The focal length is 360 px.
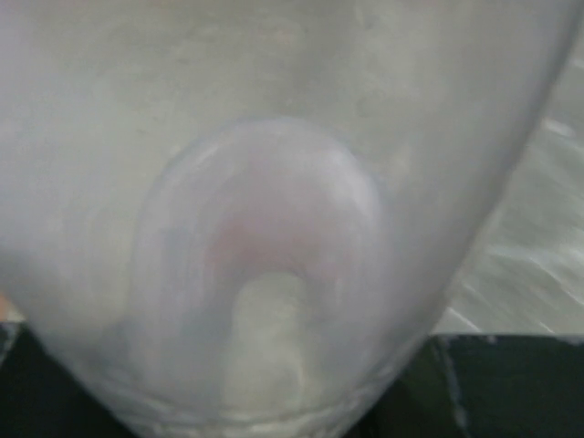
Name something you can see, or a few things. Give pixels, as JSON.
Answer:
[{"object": "small clear plastic bottle", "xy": [275, 229]}]

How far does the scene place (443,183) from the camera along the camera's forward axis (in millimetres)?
232

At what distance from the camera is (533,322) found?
0.207 metres

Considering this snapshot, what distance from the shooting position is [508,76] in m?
0.249

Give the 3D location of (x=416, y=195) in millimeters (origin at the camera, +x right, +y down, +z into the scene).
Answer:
(82, -17, 232)

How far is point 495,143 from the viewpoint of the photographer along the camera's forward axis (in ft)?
0.781

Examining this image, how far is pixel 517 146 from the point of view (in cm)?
24.3

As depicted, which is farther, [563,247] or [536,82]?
[536,82]

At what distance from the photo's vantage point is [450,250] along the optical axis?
8.96 inches

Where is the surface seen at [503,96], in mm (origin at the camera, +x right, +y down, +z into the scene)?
(147, -87, 245)

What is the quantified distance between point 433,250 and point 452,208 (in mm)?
30

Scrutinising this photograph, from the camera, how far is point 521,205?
222 millimetres

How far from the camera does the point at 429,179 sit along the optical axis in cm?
23.3

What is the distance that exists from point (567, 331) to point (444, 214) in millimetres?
94

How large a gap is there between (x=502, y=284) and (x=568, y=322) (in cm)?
3.9

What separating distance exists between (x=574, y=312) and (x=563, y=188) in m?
0.075

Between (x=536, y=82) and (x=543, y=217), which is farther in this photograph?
(x=536, y=82)
